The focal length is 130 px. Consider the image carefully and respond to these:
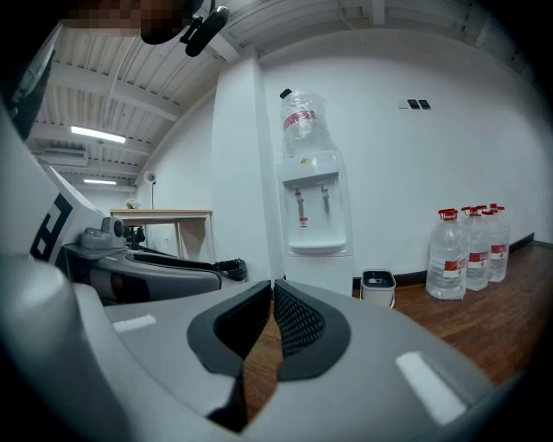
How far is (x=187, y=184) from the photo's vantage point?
1.550 meters

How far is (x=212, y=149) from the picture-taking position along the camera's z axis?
1.031m

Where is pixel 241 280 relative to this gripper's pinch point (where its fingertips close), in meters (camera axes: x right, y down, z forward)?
(-0.198, 0.331, 0.603)

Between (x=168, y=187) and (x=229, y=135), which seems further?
(x=168, y=187)

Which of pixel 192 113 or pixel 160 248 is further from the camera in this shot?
pixel 160 248

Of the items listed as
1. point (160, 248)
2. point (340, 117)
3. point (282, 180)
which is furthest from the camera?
point (160, 248)

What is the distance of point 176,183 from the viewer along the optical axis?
5.550 feet

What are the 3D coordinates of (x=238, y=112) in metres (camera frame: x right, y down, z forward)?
(-0.323, -0.882, 0.911)

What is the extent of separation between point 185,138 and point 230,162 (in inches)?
60.61

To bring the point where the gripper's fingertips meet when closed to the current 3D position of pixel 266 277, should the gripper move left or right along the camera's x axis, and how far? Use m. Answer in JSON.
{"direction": "left", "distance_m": 0.054}

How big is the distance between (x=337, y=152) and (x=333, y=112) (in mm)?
685

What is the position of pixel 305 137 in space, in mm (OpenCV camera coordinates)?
(141, -374, 556)

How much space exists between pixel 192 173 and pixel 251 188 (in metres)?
1.210

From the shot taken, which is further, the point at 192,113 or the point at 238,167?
the point at 192,113

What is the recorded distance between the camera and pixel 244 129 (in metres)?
0.876

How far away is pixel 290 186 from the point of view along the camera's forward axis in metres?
0.558

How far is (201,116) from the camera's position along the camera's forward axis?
1.475m

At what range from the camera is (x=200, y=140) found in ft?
4.768

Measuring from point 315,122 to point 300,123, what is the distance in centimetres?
7.6

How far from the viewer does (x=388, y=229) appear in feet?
2.238

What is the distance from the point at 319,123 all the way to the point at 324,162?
251mm

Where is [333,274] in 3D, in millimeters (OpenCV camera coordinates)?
(232, 241, 475)

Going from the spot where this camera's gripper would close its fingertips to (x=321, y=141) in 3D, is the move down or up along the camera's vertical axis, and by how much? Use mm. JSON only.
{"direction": "up", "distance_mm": 415}

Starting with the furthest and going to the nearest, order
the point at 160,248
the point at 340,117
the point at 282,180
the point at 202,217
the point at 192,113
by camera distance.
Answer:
the point at 160,248, the point at 192,113, the point at 202,217, the point at 340,117, the point at 282,180

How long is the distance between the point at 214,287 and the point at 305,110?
762 millimetres

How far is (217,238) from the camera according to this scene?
98.0 centimetres

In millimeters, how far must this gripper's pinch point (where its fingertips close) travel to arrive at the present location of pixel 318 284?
493
